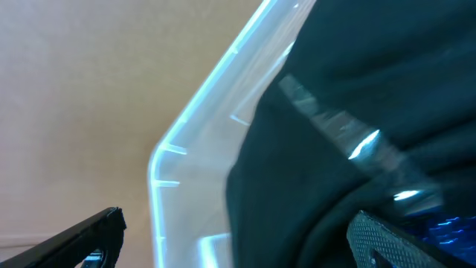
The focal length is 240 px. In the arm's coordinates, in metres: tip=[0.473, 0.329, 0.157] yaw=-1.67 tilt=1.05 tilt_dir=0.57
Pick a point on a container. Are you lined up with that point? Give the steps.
Container: at (195, 151)
Spot straight below the gripper: (286, 220)
Offset right in the picture ≈ -0.138 m
Offset up in the picture ≈ 0.064 m
Picture right, in the arm's axes = (cos(yaw), sin(yaw)) = (cos(-1.67), sin(-1.67)) = (-0.099, -0.995)
Picture up, in the arm's axes = (-sin(yaw), cos(yaw)) = (0.995, -0.099)
Move = offset right × picture right + offset up × picture up = -0.138 × (-0.099, -0.995) + 0.064 × (0.995, -0.099) = (0.077, 0.131) m
New position = tip + move = (0.473, 0.329) + (0.077, 0.131) = (0.550, 0.460) m
Length of the move = √(0.077² + 0.131²) = 0.152 m
Lined up (within 0.02 m)? 0.152 ≥ 0.02, so no
